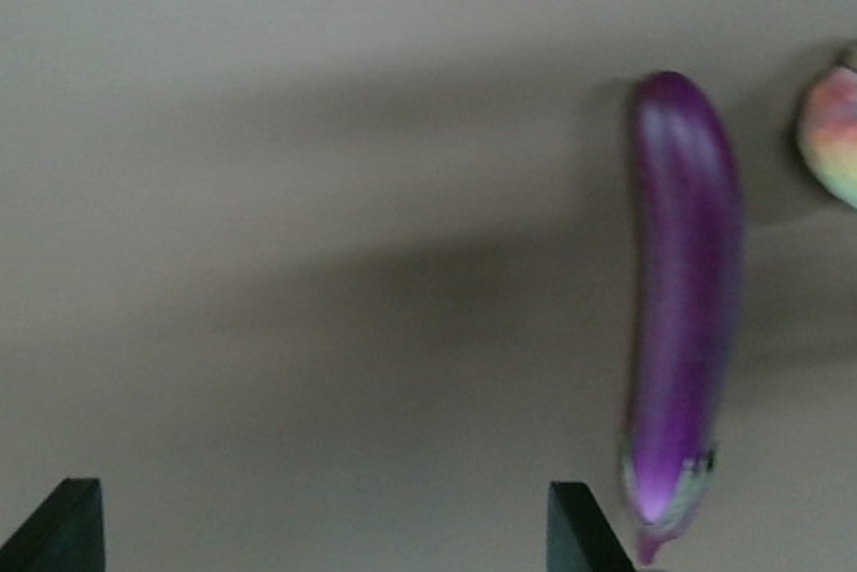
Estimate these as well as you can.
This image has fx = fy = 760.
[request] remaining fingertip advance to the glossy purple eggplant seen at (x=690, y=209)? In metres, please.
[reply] 0.157 m.
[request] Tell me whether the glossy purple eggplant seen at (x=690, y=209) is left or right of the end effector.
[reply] Right.
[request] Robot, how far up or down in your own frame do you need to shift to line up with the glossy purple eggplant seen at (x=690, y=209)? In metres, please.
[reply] 0.050 m up.
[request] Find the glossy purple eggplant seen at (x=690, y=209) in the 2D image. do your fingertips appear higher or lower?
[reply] Lower.
